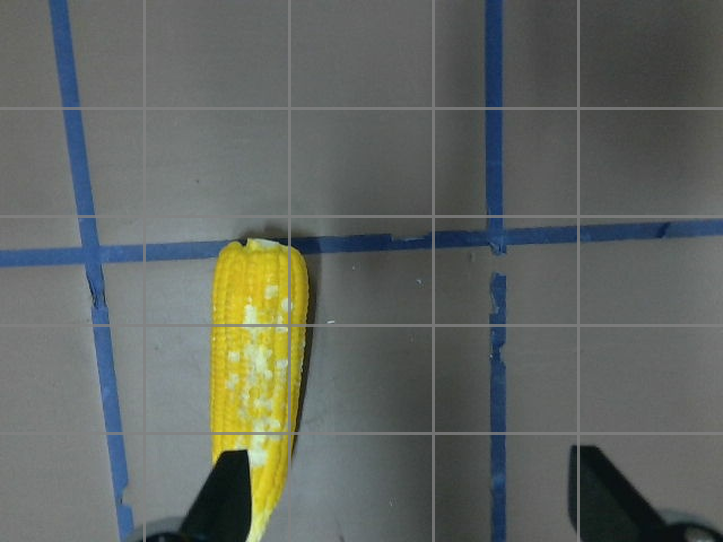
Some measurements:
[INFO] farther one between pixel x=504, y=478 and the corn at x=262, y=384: Pixel x=504, y=478.
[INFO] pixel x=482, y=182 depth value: 0.30 m.
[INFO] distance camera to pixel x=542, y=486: 0.34 m.
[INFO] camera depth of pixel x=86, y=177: 0.30 m.
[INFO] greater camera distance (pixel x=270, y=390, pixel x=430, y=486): Pixel x=430, y=486.
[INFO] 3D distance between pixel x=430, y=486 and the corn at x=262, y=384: 0.14 m.
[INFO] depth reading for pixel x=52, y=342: 0.31 m.
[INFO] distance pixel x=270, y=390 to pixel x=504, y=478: 0.17 m.
